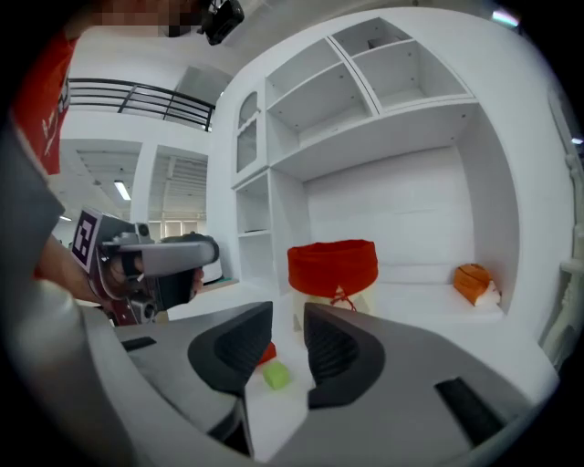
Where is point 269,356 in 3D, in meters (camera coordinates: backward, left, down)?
(-0.200, 0.041, 0.227)

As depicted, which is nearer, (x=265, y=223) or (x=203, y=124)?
(x=265, y=223)

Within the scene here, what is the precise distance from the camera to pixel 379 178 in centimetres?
44.7

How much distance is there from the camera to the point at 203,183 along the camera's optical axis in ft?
9.066

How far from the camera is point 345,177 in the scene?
0.529m

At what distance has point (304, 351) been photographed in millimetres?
214

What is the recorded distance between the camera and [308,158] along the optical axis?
0.443 m

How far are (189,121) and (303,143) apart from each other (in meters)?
2.663

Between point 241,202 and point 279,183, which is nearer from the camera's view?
point 279,183

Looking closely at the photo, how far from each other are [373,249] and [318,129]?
2.144 feet

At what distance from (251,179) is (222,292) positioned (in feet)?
1.661

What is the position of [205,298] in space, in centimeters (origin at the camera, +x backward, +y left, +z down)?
(-46.7, 34.6, 26.6)

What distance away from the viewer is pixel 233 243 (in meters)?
1.164

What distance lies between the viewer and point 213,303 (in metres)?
0.431

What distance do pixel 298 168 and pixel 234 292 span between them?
57.2 cm

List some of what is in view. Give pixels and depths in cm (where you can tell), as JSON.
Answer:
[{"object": "green block", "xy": [275, 374]}, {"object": "container", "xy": [334, 266], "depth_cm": 18.6}]

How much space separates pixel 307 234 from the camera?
633mm

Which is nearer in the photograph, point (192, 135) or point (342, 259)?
point (342, 259)
